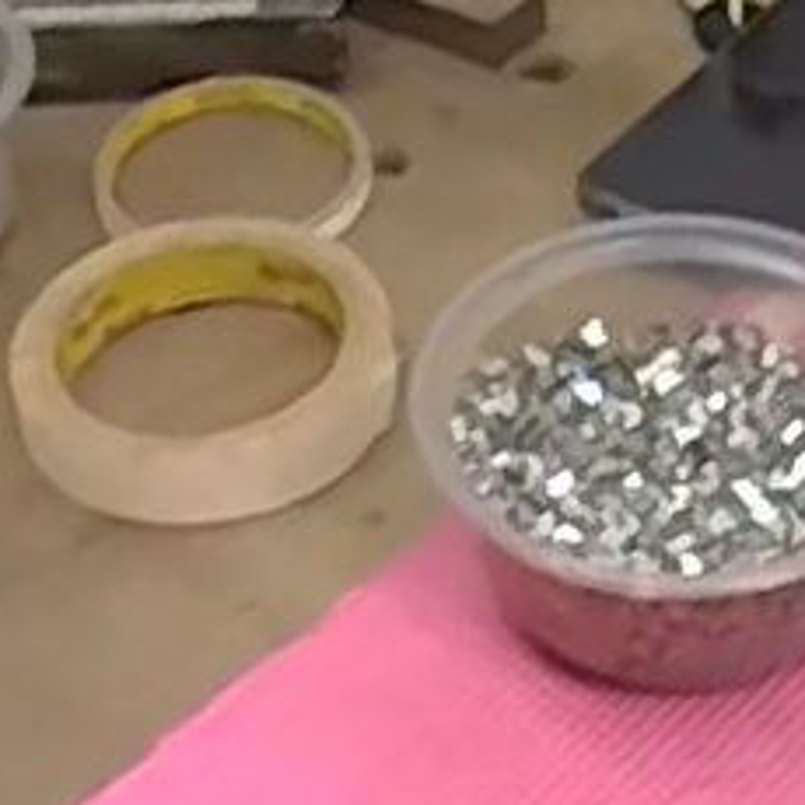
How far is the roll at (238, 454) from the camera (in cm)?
56.0
